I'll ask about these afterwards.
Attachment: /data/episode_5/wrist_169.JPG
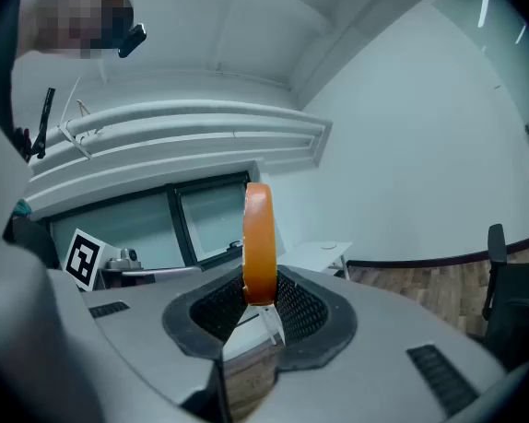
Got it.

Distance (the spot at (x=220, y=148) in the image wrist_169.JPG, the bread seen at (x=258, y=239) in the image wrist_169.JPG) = 1.4 m
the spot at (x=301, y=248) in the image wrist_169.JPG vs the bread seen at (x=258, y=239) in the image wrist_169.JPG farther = the spot at (x=301, y=248) in the image wrist_169.JPG
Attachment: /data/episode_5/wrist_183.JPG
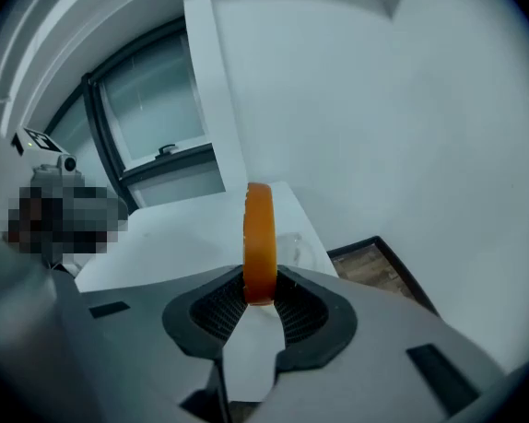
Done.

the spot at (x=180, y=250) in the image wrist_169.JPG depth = 1.2 m
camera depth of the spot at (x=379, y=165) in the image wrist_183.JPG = 0.6 m
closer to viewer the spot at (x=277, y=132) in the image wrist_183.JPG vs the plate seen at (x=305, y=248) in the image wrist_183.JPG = the plate seen at (x=305, y=248) in the image wrist_183.JPG
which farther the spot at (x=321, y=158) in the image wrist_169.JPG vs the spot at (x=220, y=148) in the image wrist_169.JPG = the spot at (x=321, y=158) in the image wrist_169.JPG
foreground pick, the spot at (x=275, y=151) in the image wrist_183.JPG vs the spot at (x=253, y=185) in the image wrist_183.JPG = the spot at (x=253, y=185) in the image wrist_183.JPG
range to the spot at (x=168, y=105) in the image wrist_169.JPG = 0.6 m
